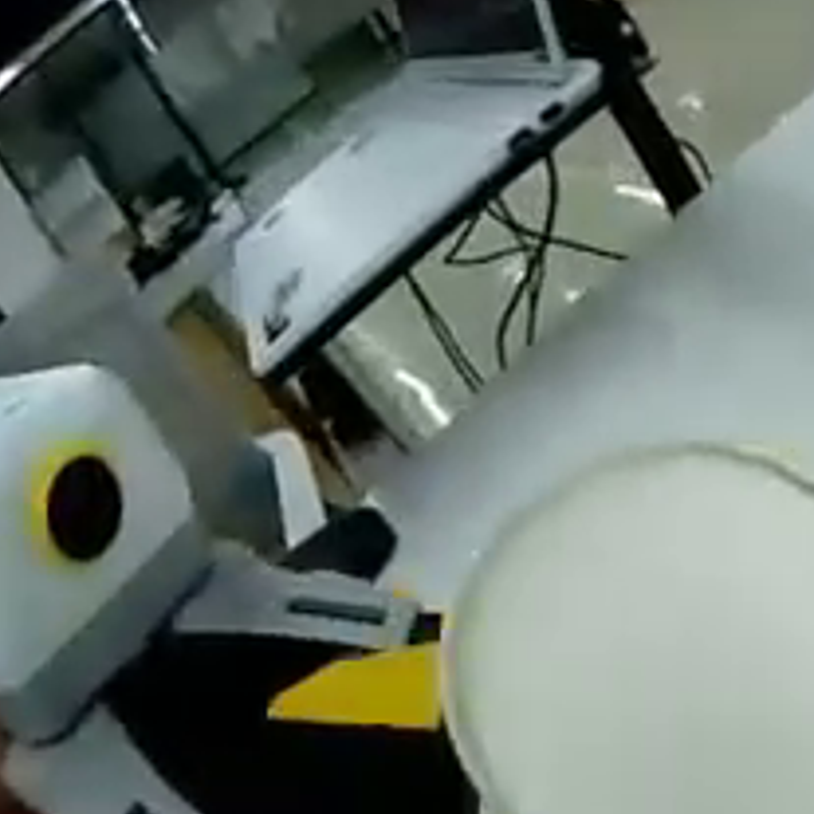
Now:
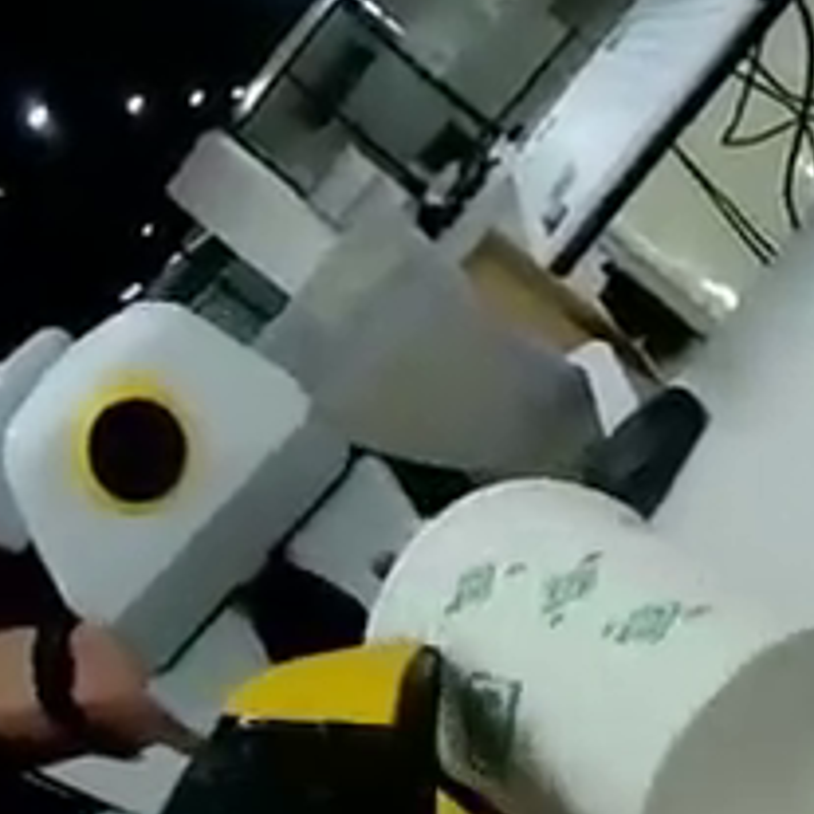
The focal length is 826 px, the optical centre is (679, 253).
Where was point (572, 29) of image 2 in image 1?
[316, 87]
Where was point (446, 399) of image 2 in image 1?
hidden
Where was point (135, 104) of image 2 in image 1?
out of view
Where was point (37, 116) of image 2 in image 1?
out of view
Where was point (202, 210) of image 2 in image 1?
out of view
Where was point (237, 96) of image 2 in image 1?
out of view
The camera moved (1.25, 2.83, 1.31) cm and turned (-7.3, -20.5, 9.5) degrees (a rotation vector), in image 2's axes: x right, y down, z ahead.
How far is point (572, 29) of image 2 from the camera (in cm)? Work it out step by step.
Same point in image 1: (316, 87)
Lens distortion: too large to triangulate
Estimated depth ≈ 532.9 cm
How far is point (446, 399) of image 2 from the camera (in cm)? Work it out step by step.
Same point in image 1: hidden, so can't triangulate
Estimated depth ≈ 100.9 cm
